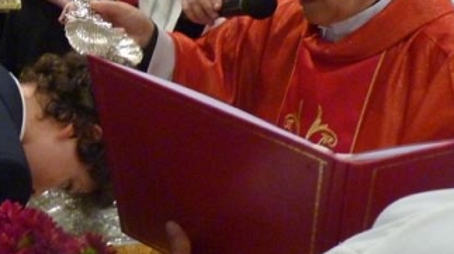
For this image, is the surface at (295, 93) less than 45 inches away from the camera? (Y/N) N
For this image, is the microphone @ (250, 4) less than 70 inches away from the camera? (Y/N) N
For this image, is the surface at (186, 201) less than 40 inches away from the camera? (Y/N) N
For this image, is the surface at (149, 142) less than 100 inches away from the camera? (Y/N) Y
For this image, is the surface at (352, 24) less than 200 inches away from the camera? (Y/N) Y
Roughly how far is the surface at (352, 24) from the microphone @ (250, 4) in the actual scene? Best guess: 0.237 meters.
